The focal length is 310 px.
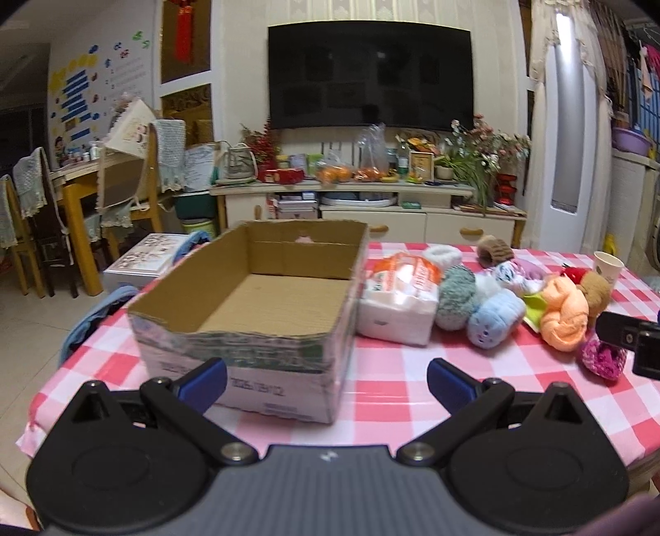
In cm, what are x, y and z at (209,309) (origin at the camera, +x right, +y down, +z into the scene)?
(-16.9, 3.0, 41.6)

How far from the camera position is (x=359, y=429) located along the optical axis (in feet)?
0.86

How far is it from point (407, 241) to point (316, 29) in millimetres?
1356

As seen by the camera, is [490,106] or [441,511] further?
[490,106]

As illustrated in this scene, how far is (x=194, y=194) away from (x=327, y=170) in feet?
2.64

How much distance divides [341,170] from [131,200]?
3.921 ft

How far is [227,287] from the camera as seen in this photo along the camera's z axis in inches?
18.15

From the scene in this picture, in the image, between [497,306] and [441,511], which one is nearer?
[441,511]

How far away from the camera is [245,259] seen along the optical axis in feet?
1.64

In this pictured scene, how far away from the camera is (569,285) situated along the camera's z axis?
315mm

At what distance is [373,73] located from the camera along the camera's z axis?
1.40 m

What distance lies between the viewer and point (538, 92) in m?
1.13

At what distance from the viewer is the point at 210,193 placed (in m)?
1.58

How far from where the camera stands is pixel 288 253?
1.653 ft

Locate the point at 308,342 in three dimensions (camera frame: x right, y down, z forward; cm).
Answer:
(-1.4, 3.8, 21.5)

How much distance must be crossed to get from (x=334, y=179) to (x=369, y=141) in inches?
11.19

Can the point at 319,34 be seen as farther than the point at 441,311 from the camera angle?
Yes
